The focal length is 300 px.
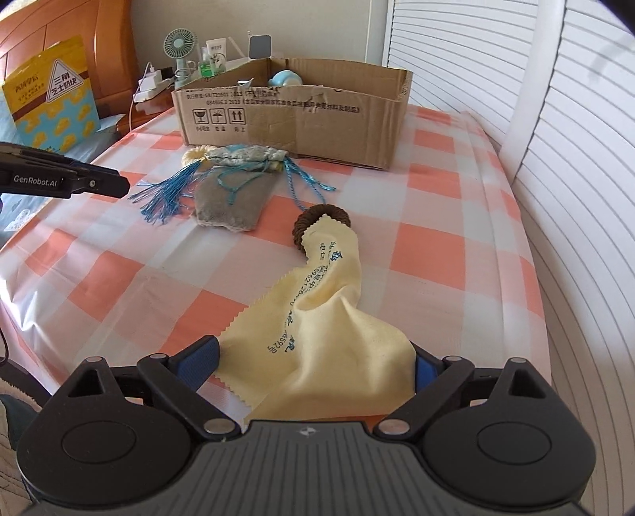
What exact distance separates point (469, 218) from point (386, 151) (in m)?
0.10

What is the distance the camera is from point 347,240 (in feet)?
0.60

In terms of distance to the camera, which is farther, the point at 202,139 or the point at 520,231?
the point at 202,139

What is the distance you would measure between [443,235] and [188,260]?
0.19 meters

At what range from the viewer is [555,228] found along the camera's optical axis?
0.27 metres

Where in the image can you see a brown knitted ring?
(306,222)

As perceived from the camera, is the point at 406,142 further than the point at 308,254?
Yes

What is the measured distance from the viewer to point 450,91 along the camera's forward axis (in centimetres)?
50.7

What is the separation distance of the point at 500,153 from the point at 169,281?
453mm

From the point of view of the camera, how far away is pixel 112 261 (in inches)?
7.88

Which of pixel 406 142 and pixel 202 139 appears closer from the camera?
pixel 202 139

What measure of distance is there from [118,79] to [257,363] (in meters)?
0.97

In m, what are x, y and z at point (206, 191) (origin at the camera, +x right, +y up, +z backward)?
(-0.085, 0.066, -0.226)

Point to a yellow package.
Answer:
(52,103)

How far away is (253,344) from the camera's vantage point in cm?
13.8

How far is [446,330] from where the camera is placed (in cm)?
16.3

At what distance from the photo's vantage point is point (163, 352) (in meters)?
0.15

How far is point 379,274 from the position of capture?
0.19 meters

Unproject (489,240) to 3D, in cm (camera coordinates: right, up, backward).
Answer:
(15.0, 2.6, -21.5)
